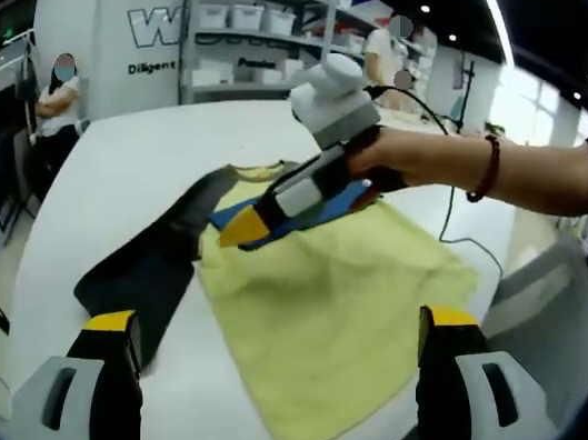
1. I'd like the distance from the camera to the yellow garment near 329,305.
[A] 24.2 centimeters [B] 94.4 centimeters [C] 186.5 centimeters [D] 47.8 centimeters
[A]
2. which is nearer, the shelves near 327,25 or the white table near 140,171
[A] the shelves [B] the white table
[B]
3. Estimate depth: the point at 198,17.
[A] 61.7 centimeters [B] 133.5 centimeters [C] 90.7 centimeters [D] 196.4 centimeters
[B]
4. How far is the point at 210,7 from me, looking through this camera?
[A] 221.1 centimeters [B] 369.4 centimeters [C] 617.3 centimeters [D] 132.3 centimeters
[D]
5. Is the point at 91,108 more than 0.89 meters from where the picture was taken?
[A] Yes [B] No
[A]
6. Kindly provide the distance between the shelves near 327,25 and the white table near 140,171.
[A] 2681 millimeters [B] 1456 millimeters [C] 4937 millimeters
[A]
